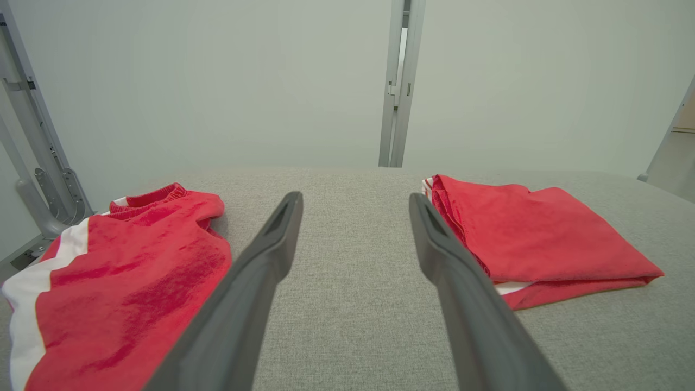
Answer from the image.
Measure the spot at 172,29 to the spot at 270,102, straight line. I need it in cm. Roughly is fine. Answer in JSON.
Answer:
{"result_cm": 30}
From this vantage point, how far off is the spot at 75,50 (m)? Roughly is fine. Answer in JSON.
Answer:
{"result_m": 0.66}
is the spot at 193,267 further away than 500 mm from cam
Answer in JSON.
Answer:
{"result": false}
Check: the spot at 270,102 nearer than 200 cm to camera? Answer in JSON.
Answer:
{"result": true}
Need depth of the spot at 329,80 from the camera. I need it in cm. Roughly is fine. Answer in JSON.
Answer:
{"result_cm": 74}
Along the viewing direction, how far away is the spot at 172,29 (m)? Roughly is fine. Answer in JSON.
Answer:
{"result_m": 0.66}
